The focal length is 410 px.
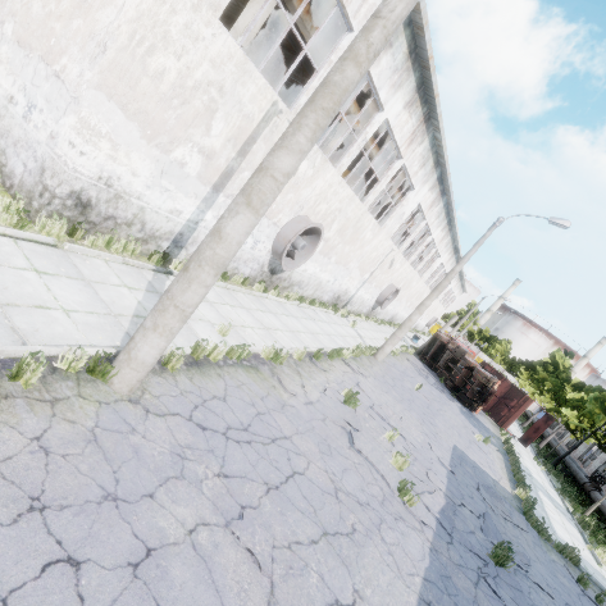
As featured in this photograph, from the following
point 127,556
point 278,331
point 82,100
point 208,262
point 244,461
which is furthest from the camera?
point 278,331

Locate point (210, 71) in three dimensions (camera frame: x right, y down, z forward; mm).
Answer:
(-1971, -4913, 8485)

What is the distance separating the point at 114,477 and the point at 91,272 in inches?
190

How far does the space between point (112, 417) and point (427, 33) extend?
1369 centimetres

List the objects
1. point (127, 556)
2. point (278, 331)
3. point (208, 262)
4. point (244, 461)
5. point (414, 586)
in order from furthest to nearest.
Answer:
point (278, 331), point (414, 586), point (244, 461), point (208, 262), point (127, 556)

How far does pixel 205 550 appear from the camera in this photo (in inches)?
177

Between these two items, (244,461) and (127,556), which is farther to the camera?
(244,461)

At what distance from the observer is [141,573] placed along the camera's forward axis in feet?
12.4

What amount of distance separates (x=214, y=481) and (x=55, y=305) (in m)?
3.65

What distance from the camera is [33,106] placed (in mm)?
8245

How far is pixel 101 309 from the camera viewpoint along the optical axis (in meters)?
7.06

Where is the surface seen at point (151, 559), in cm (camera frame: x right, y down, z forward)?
(-148, 250, 397)

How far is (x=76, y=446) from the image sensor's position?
439 centimetres

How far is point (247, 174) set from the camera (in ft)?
37.9

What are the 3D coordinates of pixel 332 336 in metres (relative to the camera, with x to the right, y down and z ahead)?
(1.27, 1.49, 18.49)

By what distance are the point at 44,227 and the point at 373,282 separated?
74.3 ft

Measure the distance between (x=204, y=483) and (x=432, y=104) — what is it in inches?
645

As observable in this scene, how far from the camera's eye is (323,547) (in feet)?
19.5

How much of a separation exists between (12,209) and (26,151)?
5.12ft

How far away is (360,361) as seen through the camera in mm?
18081

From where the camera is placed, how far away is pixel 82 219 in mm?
8575

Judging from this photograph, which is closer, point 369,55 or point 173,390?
point 369,55

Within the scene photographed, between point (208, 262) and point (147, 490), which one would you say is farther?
point (208, 262)
